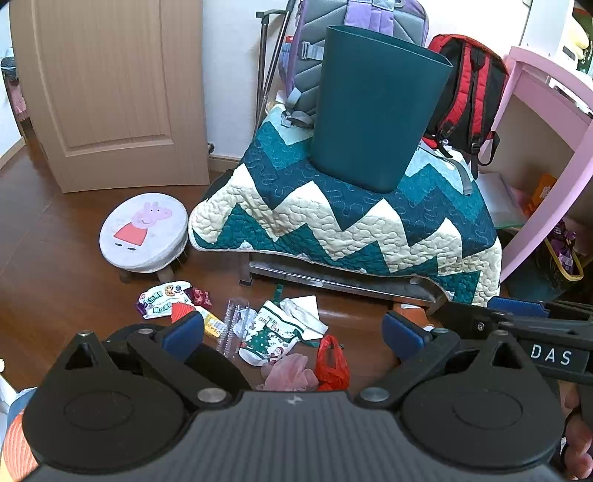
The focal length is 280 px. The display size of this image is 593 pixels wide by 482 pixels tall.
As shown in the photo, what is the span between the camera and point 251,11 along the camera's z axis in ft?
2.00

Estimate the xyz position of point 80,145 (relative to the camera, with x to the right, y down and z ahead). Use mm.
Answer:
(-848, -401, 801)

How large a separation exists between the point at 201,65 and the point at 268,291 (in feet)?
2.39

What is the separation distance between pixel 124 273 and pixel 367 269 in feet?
2.31

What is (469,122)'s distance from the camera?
0.64 metres

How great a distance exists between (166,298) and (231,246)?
284mm

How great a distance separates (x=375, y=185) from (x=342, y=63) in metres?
0.25

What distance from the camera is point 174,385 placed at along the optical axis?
0.06 meters

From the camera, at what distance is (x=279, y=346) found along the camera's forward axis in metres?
0.66

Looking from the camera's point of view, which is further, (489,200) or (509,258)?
(489,200)

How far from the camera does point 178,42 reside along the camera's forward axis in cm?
60.5

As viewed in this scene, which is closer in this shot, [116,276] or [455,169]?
[455,169]

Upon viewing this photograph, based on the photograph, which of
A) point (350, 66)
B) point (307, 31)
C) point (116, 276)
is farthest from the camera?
point (116, 276)

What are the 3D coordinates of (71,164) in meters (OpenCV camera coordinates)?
(-0.940, -0.344, 0.851)

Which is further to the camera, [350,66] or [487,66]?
[487,66]

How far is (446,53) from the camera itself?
544 millimetres

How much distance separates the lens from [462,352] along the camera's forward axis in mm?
75

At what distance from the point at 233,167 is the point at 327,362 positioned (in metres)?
0.82

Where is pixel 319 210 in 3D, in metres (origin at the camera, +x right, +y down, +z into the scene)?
(0.046, -0.068, 0.513)

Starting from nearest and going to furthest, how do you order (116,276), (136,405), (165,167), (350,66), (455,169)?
(136,405)
(350,66)
(455,169)
(116,276)
(165,167)

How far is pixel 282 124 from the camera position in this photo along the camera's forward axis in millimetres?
671

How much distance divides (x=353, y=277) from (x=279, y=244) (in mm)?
236

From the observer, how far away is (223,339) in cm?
67.3
